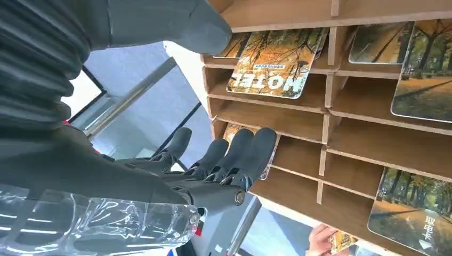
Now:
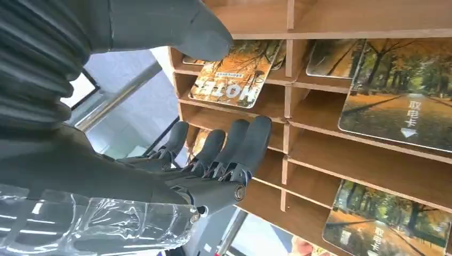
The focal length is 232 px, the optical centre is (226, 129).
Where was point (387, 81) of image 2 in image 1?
[442, 64]
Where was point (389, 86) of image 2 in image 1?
[445, 69]
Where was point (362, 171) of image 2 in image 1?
[409, 158]
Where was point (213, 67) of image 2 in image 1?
[250, 60]
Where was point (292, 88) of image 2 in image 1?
[333, 77]
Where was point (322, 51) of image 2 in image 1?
[365, 38]
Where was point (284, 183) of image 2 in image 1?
[322, 174]
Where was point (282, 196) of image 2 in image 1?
[319, 188]
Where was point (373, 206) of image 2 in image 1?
[421, 194]
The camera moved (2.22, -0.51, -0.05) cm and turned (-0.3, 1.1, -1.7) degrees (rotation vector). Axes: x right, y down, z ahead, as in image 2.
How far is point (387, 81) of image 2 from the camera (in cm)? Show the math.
Match in image 1: (442, 64)
Lens distortion: small
With the camera's turn undone = (442, 64) rotated by (0.3, -1.1, 1.7) degrees = (436, 70)
Parallax in x = 436 - 387 = 49 px
Pixels from centre = 436 - 226 = 210 px
Depth = (focal length * move right - pixels from centre * move ahead) / parallax = (232 * 2.22 - 210 * (-0.05)) / 49 = (515.04 - (-10.5)) / 49 = 525.54 / 49 = 10.7 cm
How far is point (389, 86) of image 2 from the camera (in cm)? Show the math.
Match in image 1: (445, 69)
Lens distortion: small
With the camera's turn undone = (445, 69) rotated by (0.3, -1.1, 1.7) degrees = (439, 75)
Parallax in x = 439 - 389 = 50 px
Pixels from centre = 439 - 226 = 213 px
Depth = (focal length * move right - pixels from centre * move ahead) / parallax = (232 * 2.22 - 213 * (-0.05)) / 50 = (515.04 - (-10.65)) / 50 = 525.69 / 50 = 10.5 cm
